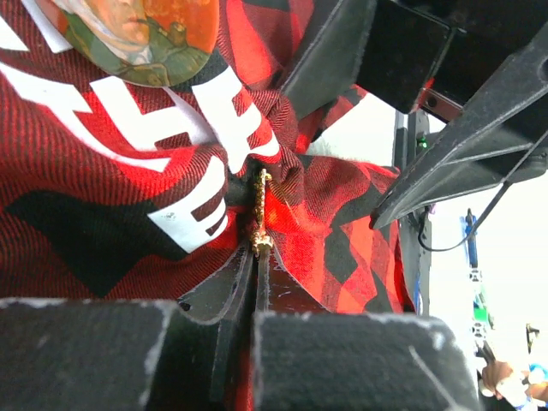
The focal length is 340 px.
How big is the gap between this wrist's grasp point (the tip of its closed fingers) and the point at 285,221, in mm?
17

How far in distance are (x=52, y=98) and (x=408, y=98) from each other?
0.165m

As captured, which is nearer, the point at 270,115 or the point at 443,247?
the point at 270,115

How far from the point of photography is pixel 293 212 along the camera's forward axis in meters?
0.153

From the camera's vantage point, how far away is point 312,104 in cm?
17.3

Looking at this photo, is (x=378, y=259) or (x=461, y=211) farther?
(x=461, y=211)

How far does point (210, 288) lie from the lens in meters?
0.090

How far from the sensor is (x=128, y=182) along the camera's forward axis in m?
0.090

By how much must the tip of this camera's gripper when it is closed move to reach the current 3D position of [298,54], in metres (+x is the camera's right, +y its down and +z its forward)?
(0.018, -0.088, 0.004)

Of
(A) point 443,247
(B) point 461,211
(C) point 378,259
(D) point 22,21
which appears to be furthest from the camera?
(B) point 461,211

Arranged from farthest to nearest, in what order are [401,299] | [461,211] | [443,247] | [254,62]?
1. [461,211]
2. [443,247]
3. [401,299]
4. [254,62]

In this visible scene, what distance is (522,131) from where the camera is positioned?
0.142 meters

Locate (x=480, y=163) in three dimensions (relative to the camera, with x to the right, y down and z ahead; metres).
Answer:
(0.099, -0.021, 0.158)

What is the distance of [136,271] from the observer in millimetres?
108

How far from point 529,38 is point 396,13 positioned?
0.187 ft

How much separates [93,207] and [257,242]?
0.204ft

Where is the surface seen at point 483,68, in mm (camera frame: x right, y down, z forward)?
(101, -66, 158)

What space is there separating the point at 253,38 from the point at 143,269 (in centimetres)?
11.3

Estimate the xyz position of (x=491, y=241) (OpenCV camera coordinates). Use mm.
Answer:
(574, 88, 872)

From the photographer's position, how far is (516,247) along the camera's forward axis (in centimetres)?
85.5

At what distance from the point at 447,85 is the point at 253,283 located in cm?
15.1

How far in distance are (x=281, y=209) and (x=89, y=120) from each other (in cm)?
8.4

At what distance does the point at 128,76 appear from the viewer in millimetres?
91

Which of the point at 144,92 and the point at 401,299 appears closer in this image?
the point at 144,92

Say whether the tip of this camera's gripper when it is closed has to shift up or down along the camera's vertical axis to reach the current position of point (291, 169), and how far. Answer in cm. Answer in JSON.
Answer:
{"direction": "up", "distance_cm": 3.4}

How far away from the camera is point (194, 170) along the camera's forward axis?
99 millimetres

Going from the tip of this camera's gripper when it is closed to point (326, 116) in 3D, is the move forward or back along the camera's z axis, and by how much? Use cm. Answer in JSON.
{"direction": "forward", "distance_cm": 4.7}
